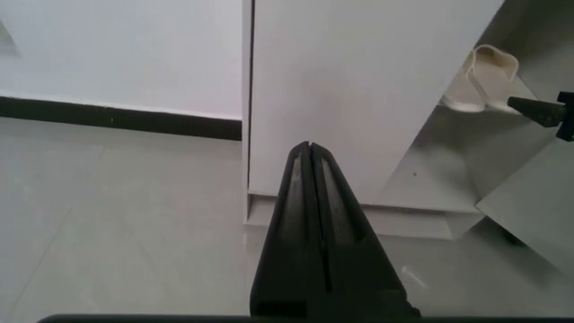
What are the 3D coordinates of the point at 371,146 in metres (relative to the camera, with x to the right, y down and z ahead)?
(0.124, -0.025, 0.423)

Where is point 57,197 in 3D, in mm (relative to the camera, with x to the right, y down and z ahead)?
(-465, 69, 597)

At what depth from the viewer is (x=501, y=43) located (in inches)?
21.03

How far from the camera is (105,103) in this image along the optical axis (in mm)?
662

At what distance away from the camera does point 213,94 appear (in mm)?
643

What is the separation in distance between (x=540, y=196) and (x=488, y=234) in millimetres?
279

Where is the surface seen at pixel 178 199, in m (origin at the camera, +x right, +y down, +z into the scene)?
(-0.230, 0.076, 0.629)

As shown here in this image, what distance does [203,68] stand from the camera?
0.599 metres

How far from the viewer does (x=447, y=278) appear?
0.616m

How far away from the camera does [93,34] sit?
0.556 metres

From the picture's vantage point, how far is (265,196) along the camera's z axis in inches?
25.19

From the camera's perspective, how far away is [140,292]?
51.5 cm

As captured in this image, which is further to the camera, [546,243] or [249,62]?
[546,243]

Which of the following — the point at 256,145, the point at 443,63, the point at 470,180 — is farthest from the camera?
the point at 470,180

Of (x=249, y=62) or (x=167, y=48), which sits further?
(x=167, y=48)

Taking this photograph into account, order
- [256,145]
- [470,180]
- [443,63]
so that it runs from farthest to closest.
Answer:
[470,180] > [256,145] > [443,63]

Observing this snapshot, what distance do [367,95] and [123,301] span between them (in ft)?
1.696

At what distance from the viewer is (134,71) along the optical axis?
606mm

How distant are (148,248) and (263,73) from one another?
1.380 feet

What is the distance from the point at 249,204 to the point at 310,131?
0.819 ft

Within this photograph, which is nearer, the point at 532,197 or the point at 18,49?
the point at 532,197

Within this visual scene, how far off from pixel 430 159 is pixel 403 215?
0.499 ft

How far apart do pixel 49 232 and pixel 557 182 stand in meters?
0.859
